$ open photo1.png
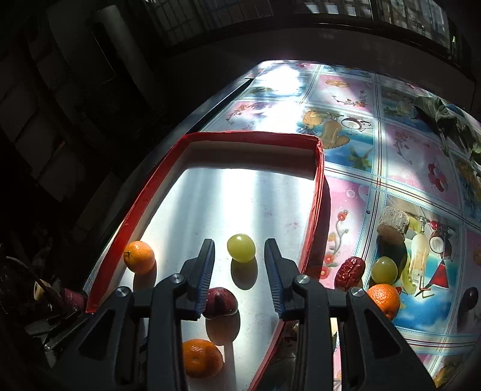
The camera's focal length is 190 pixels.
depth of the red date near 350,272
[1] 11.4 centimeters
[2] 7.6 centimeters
[1] 11.4 centimeters
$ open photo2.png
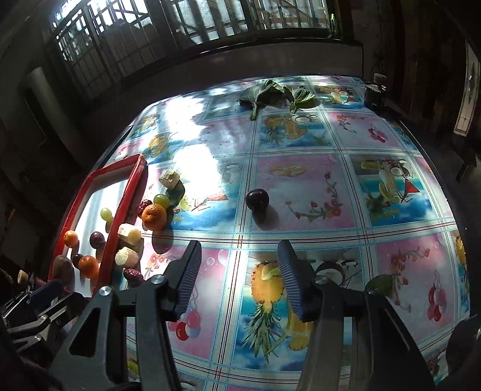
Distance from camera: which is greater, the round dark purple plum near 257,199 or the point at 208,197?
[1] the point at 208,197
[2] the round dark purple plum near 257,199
[1] the point at 208,197
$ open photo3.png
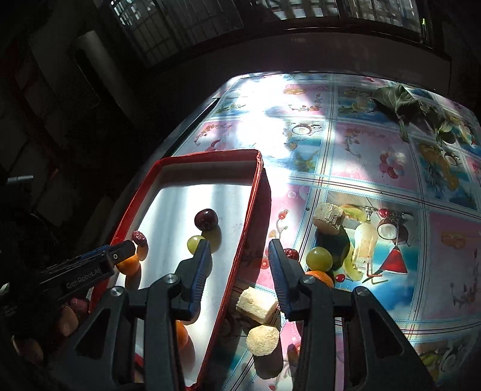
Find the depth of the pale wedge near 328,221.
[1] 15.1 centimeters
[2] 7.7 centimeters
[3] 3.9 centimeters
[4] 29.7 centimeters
[1] 15.1 centimeters
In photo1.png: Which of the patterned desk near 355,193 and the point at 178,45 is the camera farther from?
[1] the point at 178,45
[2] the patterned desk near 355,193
[1] the point at 178,45
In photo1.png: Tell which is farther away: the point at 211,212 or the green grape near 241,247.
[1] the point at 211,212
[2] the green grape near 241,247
[1] the point at 211,212
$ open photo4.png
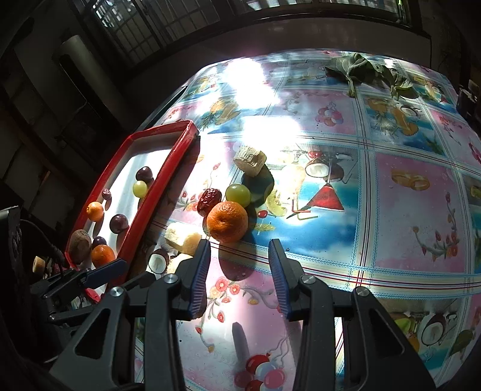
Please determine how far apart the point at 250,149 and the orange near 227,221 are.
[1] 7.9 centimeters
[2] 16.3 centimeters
[1] 7.9 centimeters
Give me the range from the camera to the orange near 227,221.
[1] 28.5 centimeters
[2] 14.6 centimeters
[2] 14.6 centimeters
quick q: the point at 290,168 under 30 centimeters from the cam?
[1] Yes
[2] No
[1] Yes
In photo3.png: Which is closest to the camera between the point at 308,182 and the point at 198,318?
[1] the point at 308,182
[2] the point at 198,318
[2] the point at 198,318
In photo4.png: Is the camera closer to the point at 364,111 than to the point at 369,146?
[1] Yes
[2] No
[2] No
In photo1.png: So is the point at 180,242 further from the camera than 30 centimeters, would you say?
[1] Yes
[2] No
[2] No
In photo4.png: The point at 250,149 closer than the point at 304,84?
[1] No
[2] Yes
[2] Yes
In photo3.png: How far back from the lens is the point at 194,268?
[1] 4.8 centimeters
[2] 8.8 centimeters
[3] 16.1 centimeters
[2] 8.8 centimeters
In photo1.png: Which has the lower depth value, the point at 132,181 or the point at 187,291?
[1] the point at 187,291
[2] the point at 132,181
[1] the point at 187,291
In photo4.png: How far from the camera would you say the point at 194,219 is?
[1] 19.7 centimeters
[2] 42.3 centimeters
[1] 19.7 centimeters
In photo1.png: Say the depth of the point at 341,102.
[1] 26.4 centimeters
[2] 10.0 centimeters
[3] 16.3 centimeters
[1] 26.4 centimeters
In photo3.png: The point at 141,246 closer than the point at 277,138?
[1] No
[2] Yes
[2] Yes
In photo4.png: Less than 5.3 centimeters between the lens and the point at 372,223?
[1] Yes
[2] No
[2] No
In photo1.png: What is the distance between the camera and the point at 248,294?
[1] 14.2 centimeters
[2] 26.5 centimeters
[1] 14.2 centimeters
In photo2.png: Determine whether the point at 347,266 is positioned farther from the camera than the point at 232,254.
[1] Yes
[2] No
[2] No
